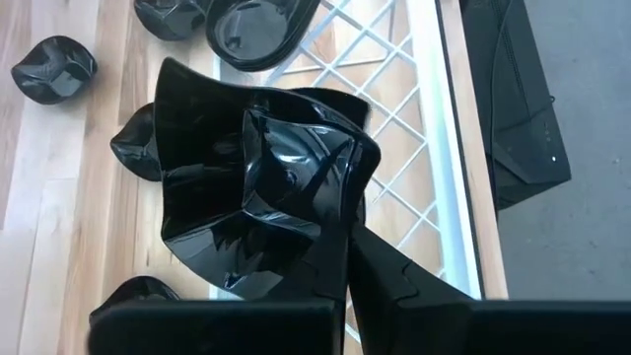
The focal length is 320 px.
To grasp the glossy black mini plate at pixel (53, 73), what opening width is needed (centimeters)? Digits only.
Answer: 8.7
